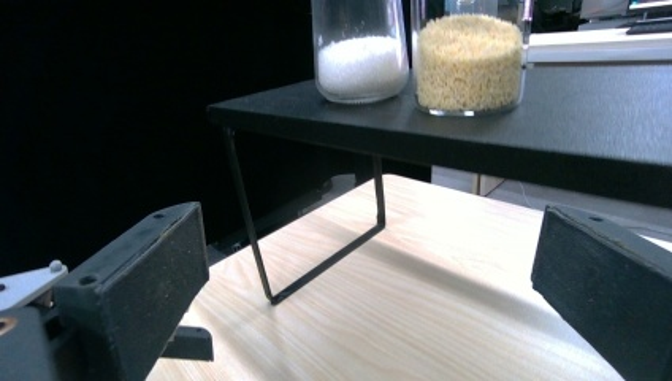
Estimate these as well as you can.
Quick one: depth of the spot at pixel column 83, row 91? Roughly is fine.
Approx. 94 cm.

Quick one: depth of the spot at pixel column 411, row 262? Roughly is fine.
Approx. 42 cm.

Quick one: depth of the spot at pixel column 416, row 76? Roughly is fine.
Approx. 20 cm.

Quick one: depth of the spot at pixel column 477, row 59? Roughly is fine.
Approx. 17 cm.

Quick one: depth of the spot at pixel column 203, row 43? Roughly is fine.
Approx. 111 cm.

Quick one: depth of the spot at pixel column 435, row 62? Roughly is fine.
Approx. 18 cm.

